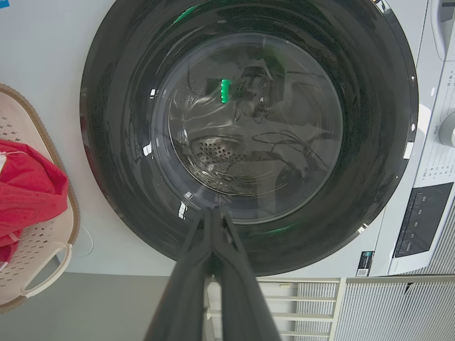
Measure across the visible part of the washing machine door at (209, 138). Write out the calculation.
Actual span ≈ 44.5 cm
Edges: (82, 138), (414, 138)
Apparent span = 414 - 82 = 332 px
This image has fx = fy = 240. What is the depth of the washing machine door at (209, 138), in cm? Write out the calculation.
Distance = focal length · actual span / apparent span = 240 · 44.5 / 332 = 32.2 cm
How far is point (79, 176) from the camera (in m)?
0.42
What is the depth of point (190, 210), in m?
0.41
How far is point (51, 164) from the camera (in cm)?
36.8
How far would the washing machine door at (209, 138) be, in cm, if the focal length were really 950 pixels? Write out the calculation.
Distance = focal length · actual span / apparent span = 950 · 44.5 / 332 = 127.3 cm
